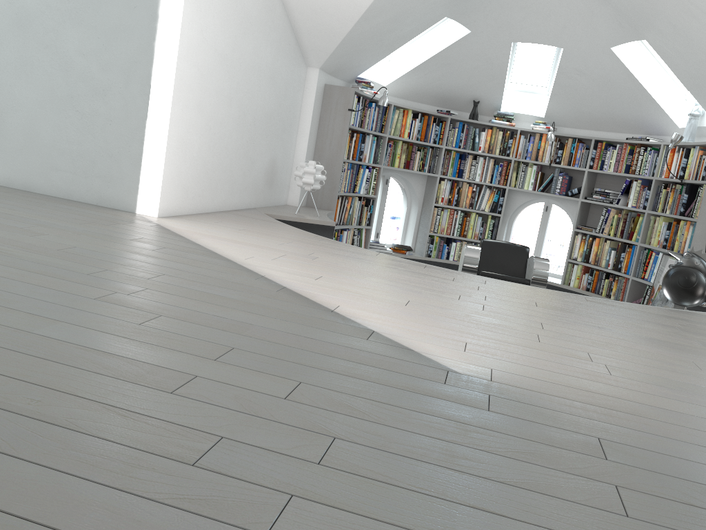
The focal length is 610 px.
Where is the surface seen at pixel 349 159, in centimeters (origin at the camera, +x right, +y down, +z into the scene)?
(-4, -100, 704)

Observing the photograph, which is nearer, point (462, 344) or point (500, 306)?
point (462, 344)

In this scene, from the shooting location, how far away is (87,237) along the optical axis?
3.09 metres

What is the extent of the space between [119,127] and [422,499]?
145 inches

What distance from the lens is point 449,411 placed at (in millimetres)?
1611

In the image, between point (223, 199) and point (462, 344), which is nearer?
point (462, 344)

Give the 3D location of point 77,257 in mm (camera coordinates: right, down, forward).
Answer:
(-1185, 45, 2630)

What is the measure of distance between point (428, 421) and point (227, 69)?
384 cm

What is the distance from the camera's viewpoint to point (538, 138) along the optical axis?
7930mm

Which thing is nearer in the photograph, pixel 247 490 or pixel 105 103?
pixel 247 490

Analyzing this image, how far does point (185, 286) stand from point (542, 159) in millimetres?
6494

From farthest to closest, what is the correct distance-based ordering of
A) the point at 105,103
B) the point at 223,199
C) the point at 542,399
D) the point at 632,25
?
1. the point at 632,25
2. the point at 223,199
3. the point at 105,103
4. the point at 542,399

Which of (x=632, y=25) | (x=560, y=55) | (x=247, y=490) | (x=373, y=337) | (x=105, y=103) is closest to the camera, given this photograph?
(x=247, y=490)

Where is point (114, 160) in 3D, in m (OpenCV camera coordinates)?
(-1.63, -0.59, 4.18)

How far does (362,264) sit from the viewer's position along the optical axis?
366cm

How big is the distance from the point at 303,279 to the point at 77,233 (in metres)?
1.21

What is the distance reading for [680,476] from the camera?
145 centimetres

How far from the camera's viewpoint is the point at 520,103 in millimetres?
8120

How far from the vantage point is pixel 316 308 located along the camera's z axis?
96.4 inches

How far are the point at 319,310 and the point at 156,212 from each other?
216 cm

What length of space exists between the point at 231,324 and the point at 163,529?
112 centimetres

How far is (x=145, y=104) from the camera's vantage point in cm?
408

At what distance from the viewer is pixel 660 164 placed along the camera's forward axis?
22.4 feet
